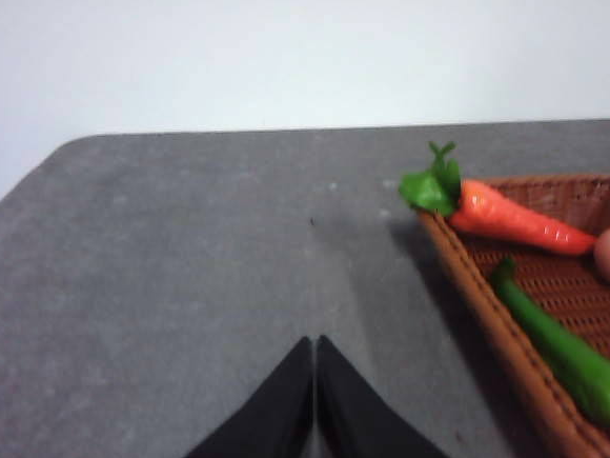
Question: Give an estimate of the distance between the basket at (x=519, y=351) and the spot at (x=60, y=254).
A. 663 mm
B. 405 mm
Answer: B

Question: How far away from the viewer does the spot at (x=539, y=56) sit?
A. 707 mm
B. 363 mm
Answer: A

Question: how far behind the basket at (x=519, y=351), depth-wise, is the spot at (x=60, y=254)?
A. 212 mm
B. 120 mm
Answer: A

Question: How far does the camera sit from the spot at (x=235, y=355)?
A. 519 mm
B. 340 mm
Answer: B

